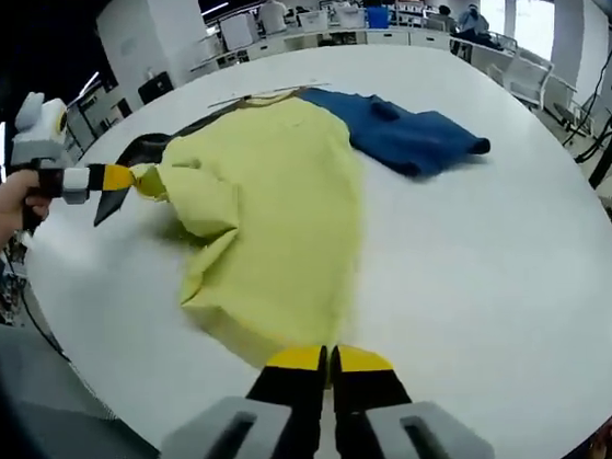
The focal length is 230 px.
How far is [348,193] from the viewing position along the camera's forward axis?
18.7 cm

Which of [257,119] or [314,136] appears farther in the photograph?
[257,119]

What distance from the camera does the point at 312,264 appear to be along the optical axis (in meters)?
0.157

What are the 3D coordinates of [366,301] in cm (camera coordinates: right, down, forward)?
(3.7, 4.5, 13.4)

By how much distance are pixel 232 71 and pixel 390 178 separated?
884mm

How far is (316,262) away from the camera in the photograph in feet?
0.516

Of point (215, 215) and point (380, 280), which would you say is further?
point (215, 215)

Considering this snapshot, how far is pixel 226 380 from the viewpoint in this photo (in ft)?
0.391

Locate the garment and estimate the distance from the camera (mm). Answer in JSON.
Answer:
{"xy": [279, 209], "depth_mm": 195}

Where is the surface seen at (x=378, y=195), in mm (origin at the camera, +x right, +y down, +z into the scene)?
(60, -29, 185)

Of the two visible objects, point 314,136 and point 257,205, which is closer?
point 257,205

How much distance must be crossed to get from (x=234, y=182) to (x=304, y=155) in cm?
7.9

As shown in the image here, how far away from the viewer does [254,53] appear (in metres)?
1.741

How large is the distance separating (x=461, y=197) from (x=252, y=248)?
0.181 metres

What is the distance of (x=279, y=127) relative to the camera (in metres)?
0.288

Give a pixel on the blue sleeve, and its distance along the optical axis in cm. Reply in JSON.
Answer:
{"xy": [416, 138], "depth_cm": 20.6}

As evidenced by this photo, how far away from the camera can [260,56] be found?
69.66 inches

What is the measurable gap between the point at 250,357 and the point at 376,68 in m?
0.594

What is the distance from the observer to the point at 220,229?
0.596ft
